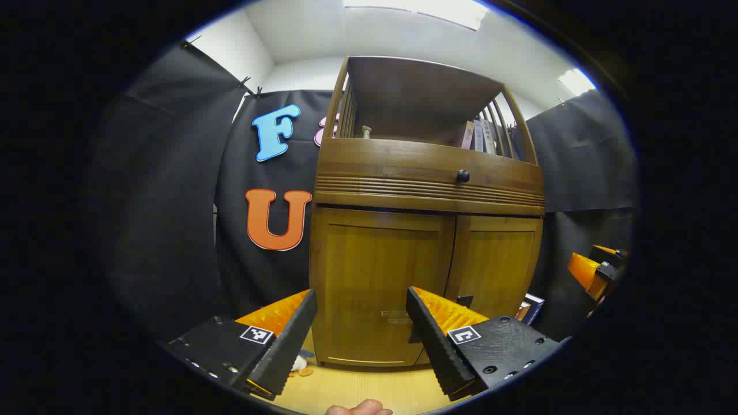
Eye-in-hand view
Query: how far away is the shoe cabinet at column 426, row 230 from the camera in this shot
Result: 0.329 meters.
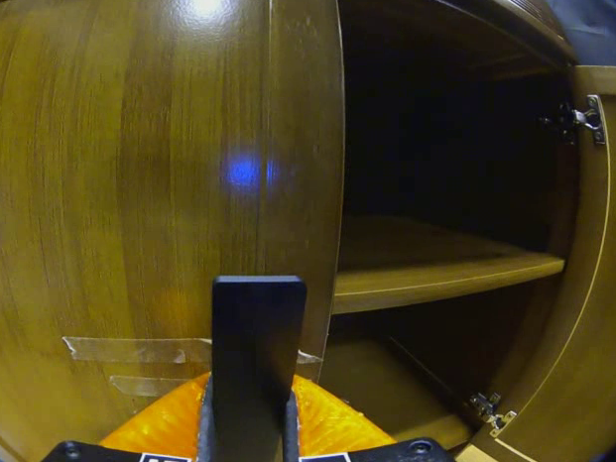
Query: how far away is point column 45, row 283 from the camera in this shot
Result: 0.098 meters.
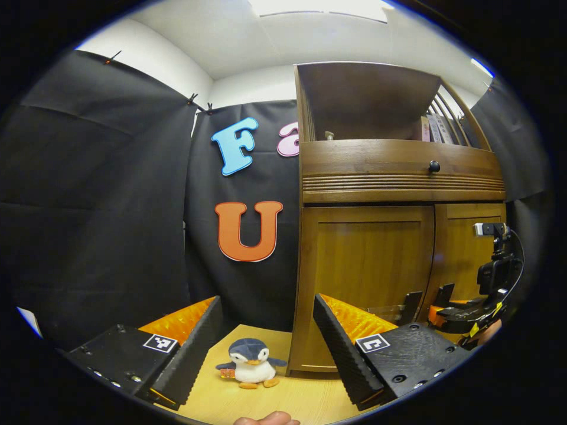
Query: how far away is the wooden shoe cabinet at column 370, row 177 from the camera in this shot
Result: 0.321 meters.
